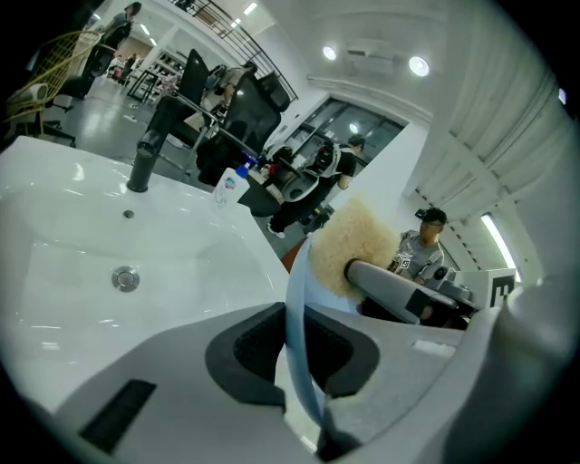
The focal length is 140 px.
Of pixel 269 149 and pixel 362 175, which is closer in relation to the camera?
pixel 362 175

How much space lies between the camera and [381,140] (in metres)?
3.070

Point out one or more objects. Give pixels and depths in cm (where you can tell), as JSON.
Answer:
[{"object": "small bottle", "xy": [227, 188], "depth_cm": 30.9}, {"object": "drain", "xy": [126, 277]}, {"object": "black faucet", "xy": [140, 163]}]

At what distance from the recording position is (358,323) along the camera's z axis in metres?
0.066

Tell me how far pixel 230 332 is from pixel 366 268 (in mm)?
112

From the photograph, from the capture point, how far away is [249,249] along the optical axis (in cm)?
35.5

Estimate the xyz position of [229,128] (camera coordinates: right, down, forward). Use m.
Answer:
(-0.342, -0.632, 0.647)

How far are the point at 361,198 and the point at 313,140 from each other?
5.202 meters

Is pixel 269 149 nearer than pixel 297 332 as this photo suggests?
No

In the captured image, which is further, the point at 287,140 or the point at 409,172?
the point at 287,140

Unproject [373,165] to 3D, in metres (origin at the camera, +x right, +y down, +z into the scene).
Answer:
(2.178, -1.792, 2.933)

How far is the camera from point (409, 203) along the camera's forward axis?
2.517 m

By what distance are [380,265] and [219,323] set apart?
144 millimetres

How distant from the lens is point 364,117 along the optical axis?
3299 mm

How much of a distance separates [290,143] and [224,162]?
4.972 metres

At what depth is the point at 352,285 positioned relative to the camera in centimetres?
12.0

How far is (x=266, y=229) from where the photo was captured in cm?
179.6

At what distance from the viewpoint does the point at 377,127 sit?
3.123 m
